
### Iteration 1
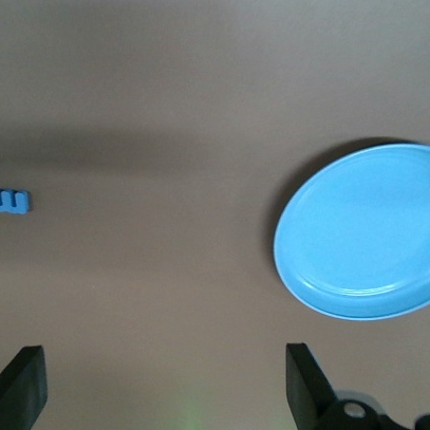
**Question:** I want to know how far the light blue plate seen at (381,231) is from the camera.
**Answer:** Looking through the camera, the light blue plate seen at (381,231) is about 40.2 centimetres away.


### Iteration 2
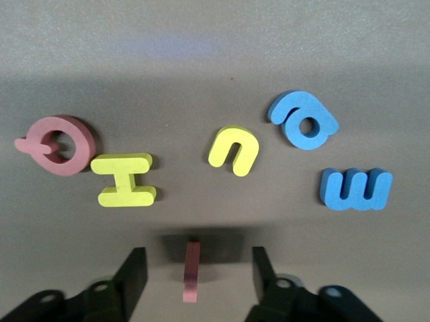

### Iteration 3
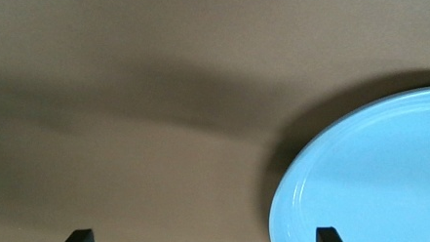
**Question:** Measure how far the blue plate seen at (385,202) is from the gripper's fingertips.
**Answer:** Straight-line range from the fingertips to the blue plate seen at (385,202): 14.6 centimetres.


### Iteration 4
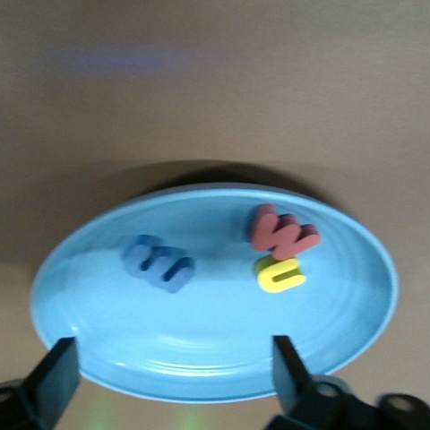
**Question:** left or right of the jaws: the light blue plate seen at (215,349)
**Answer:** Relative to the gripper, the light blue plate seen at (215,349) is on the right.

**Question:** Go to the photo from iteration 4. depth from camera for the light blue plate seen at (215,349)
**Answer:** As far as I can tell, the light blue plate seen at (215,349) is 24.5 centimetres from the camera.


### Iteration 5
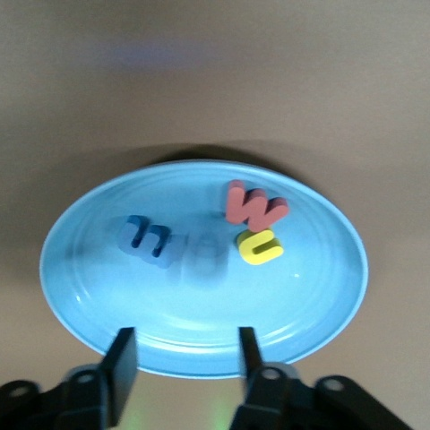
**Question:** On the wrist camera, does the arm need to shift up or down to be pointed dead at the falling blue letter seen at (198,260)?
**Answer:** For the fingers to point right at the falling blue letter seen at (198,260), the wrist-cam view says move up.

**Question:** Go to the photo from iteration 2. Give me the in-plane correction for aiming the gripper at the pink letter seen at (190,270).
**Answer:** The in-plane displacement between the gripper axis and the pink letter seen at (190,270) amounts to 0.4 centimetres to the left and 0.3 centimetres down.

